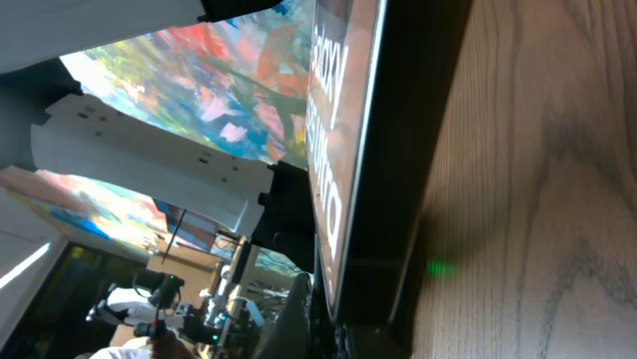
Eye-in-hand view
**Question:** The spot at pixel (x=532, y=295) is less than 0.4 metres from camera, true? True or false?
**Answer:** true

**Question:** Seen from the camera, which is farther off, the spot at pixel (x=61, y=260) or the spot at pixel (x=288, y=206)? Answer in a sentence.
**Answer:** Between the spot at pixel (x=61, y=260) and the spot at pixel (x=288, y=206), the one lying at greater depth is the spot at pixel (x=61, y=260).

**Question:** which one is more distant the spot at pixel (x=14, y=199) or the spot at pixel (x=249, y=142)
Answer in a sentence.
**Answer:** Between the spot at pixel (x=249, y=142) and the spot at pixel (x=14, y=199), the one that lies farther from the camera is the spot at pixel (x=14, y=199).

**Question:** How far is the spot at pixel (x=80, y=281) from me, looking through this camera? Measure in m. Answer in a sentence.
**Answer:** Along the camera's viewing axis, the spot at pixel (x=80, y=281) is 3.78 metres out.

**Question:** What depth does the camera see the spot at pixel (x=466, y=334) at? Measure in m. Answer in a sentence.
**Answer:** The spot at pixel (x=466, y=334) sits 0.25 metres from the camera.

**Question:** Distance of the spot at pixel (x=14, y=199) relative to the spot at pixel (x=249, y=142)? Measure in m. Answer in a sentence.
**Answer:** Taking depth into account, the spot at pixel (x=249, y=142) and the spot at pixel (x=14, y=199) are 3.53 metres apart.

